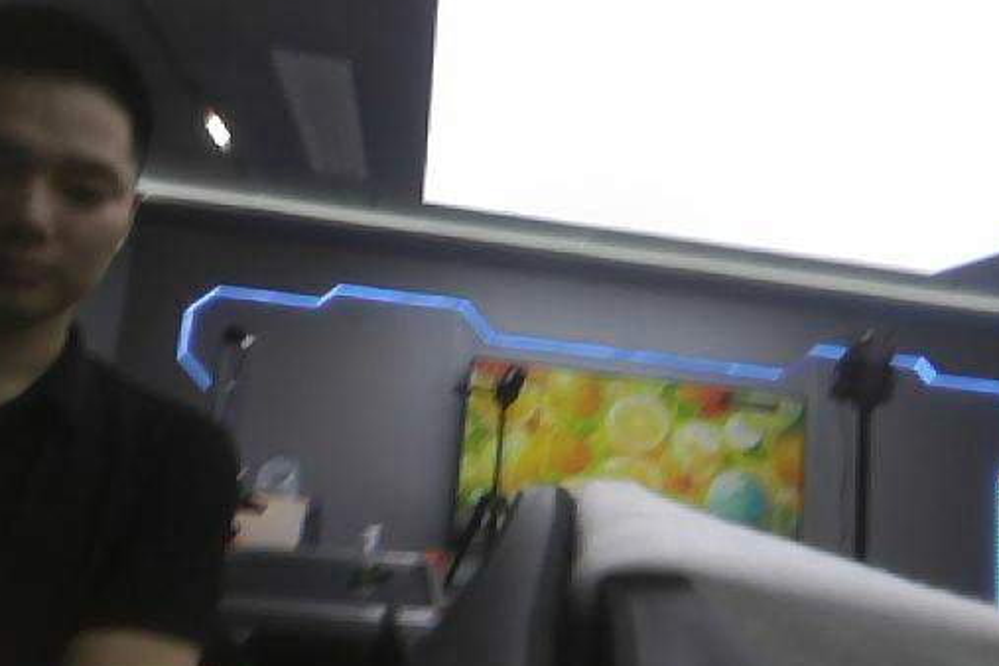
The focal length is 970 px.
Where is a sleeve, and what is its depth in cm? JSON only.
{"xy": [160, 582], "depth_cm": 75.0}
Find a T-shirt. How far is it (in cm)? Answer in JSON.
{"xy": [95, 489], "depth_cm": 73.9}
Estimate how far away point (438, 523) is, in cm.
479.0
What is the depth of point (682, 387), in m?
5.45
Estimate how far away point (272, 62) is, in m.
3.15
